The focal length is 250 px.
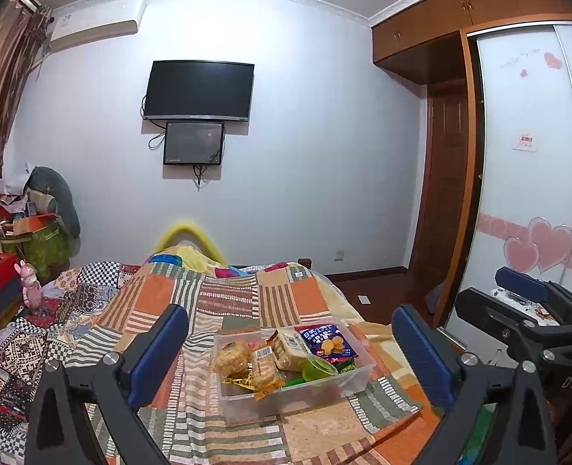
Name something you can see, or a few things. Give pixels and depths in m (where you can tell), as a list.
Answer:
- patchwork bedspread (227, 297): 0.769 m
- round cake pack (231, 356): 0.335 m
- pink toy (29, 283)
- green jelly cup (319, 368): 0.331 m
- blue chip bag (327, 342): 0.394 m
- clear plastic box (355, 378)

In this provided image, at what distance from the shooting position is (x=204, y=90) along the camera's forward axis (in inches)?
53.95

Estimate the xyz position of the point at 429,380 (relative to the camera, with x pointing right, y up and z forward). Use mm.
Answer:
(67, -70, 87)

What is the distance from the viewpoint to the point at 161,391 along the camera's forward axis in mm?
350

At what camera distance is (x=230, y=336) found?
430 millimetres

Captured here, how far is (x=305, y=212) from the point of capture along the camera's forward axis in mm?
1911

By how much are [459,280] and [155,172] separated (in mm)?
2049

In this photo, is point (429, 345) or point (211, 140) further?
point (211, 140)

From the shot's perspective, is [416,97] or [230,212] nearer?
[230,212]

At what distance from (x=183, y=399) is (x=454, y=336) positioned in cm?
148.3

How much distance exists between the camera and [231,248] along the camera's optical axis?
179.2 centimetres

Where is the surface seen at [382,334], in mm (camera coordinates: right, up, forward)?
(221, -234, 502)

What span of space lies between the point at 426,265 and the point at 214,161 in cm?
205.2

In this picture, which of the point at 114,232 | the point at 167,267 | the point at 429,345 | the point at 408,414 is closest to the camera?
the point at 429,345

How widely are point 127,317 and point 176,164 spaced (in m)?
1.14

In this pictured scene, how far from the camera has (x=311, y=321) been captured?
704 millimetres

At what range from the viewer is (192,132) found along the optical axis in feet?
4.68

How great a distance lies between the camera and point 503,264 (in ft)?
2.91
